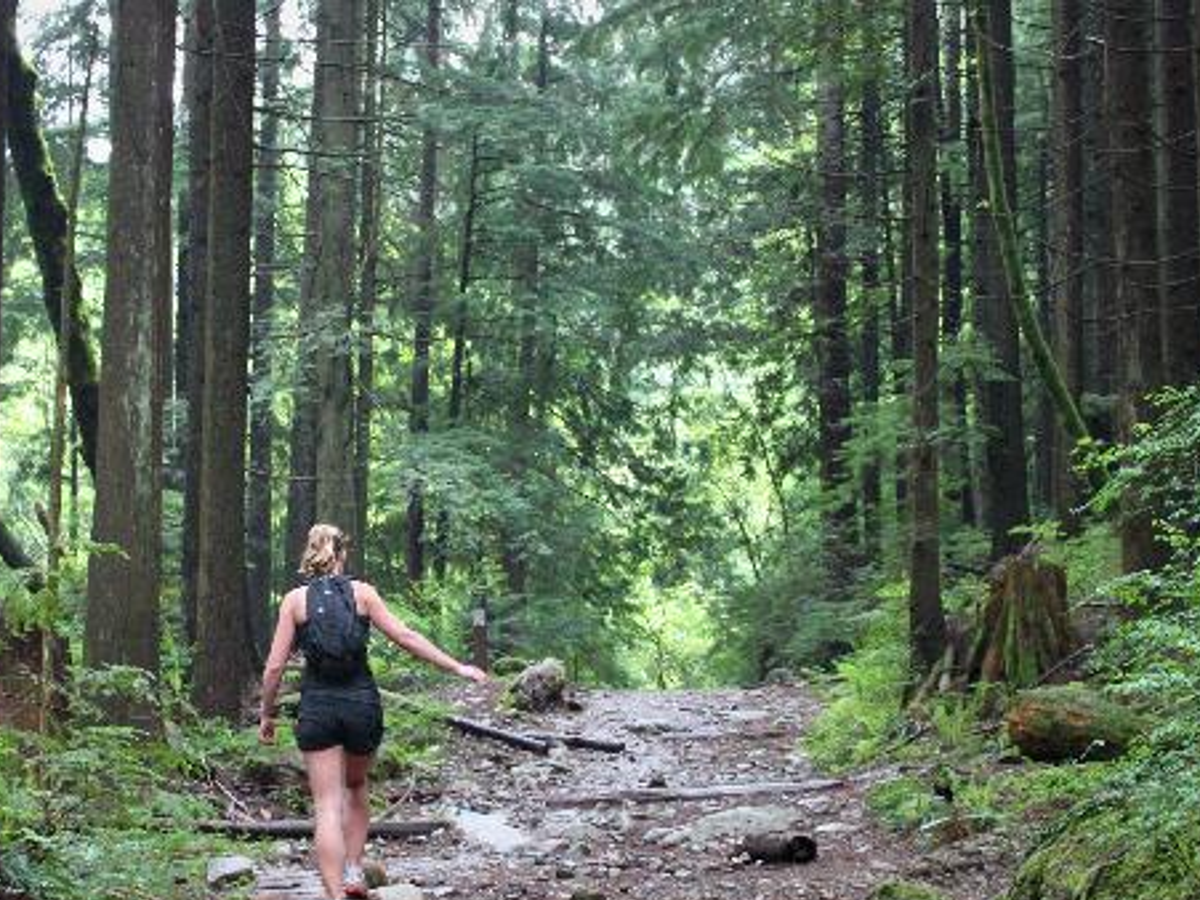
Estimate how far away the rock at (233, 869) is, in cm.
940.2
